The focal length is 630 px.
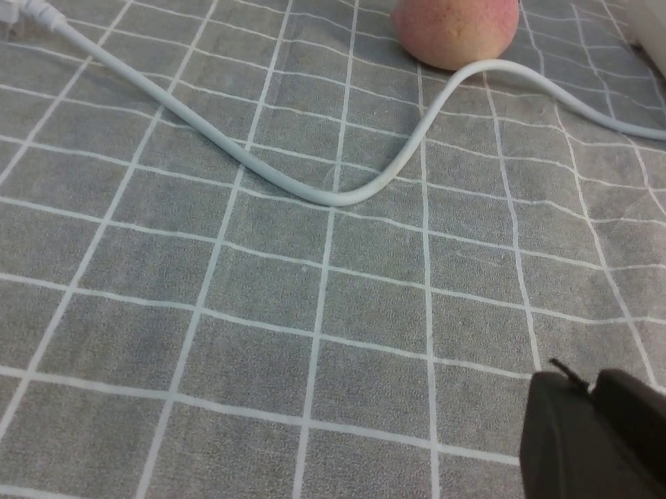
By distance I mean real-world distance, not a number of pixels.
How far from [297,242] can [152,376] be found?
0.300 ft

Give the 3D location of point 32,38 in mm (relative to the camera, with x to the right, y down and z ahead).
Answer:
(-160, -113, 338)

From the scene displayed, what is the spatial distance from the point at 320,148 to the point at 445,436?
168 millimetres

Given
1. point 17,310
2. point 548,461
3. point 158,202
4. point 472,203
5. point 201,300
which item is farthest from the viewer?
point 472,203

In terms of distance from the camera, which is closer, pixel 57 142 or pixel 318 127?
pixel 57 142

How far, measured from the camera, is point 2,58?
32.1 centimetres

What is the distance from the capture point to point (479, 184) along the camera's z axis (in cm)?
34.7

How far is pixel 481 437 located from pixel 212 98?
0.736ft

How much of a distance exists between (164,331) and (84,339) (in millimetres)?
28

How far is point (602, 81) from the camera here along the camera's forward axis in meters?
0.478

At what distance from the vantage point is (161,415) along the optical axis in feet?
0.690

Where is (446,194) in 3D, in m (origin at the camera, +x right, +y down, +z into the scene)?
(0.060, -0.029, 0.332)

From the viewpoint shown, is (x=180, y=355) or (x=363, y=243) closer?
(x=180, y=355)

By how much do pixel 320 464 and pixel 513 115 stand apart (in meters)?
0.277

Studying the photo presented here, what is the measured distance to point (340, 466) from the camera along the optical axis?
0.699ft

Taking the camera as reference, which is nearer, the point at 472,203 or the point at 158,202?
the point at 158,202

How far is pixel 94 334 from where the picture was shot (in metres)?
0.225

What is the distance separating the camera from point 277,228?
0.285 m

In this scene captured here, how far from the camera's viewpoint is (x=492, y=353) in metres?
0.264

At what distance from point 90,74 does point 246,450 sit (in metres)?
0.221

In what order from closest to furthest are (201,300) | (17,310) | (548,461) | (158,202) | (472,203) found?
(548,461), (17,310), (201,300), (158,202), (472,203)

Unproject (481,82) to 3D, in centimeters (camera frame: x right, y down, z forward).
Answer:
(10.0, -11.4, 42.6)

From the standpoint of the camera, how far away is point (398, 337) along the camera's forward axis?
0.258 metres
